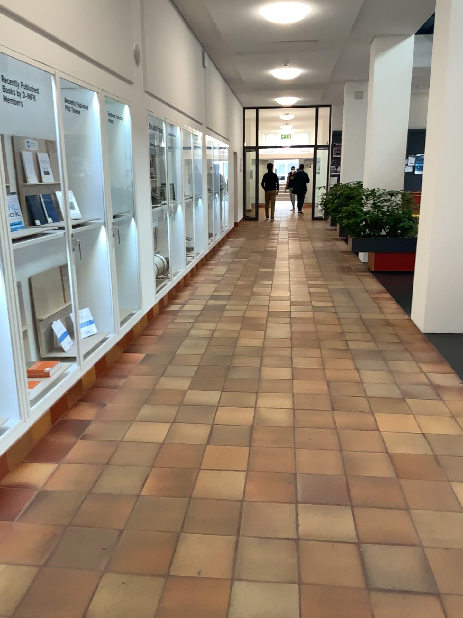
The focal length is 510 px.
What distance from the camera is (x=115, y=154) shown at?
4645 mm

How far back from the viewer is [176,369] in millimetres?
4105

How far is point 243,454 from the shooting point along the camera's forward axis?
9.32 feet

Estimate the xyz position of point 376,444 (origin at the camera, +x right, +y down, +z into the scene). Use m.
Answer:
(0.83, 0.80, 2.90)

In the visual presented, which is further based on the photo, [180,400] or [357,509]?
[180,400]

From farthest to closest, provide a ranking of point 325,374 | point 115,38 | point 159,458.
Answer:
1. point 115,38
2. point 325,374
3. point 159,458

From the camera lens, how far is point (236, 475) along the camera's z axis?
8.64 feet

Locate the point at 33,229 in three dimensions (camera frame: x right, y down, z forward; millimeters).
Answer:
(-1224, -453, 3186)

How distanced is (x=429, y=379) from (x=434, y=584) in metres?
2.07

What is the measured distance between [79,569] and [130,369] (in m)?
2.15

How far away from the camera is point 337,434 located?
9.92 feet

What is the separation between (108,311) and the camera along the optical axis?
4492 mm

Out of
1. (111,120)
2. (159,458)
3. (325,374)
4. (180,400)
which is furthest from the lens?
(111,120)

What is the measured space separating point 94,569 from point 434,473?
169 centimetres

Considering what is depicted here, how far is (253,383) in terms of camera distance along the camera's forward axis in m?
3.80

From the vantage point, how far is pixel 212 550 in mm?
2096

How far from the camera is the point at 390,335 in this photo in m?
4.80

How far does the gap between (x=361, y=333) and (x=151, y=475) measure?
286cm

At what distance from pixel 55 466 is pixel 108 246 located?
2206mm

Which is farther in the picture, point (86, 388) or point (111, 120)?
point (111, 120)

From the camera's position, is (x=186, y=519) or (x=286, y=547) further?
(x=186, y=519)

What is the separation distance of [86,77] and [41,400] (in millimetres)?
2239

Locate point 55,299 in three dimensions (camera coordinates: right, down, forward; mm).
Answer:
(-1300, -21, 3803)
